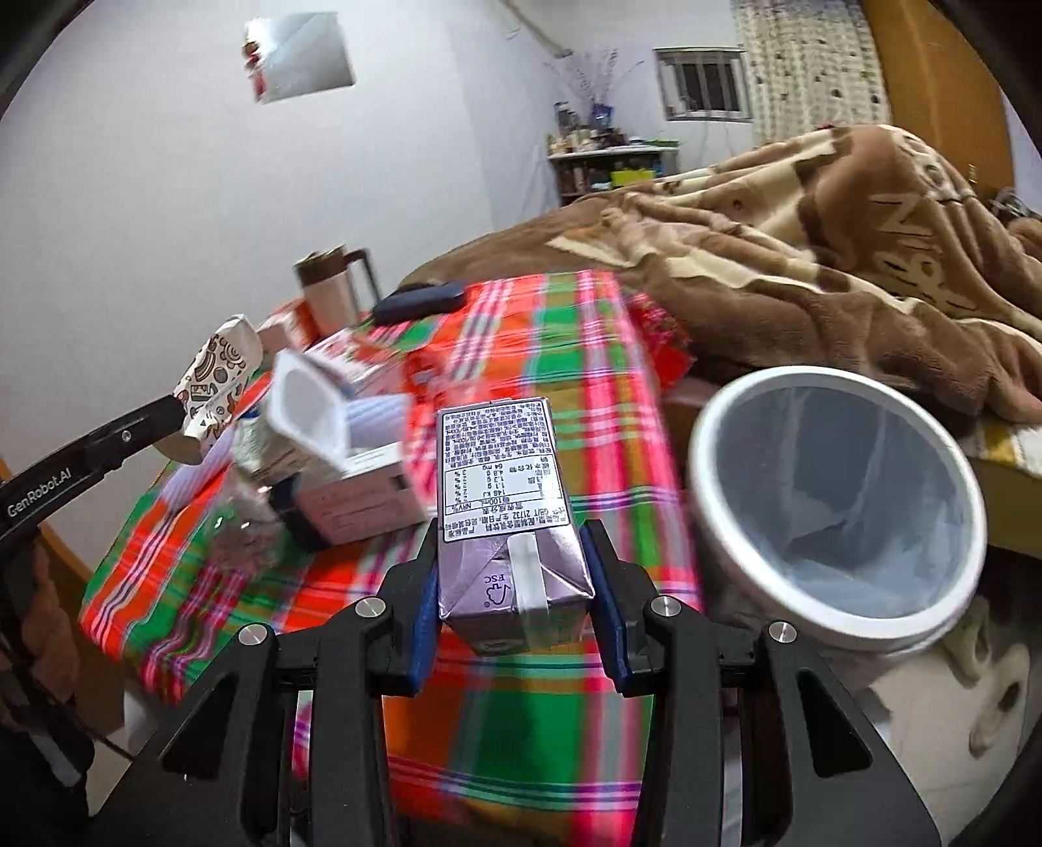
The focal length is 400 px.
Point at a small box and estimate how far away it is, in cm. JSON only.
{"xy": [515, 589], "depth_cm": 9.0}
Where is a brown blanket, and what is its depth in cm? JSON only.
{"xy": [794, 269], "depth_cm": 58.5}
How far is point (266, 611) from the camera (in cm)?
21.0
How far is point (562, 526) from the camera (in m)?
0.101
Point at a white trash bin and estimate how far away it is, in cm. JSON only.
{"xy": [841, 510], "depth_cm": 29.1}
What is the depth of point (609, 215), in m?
0.884
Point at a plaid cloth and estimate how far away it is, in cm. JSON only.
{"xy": [529, 742], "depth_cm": 13.4}
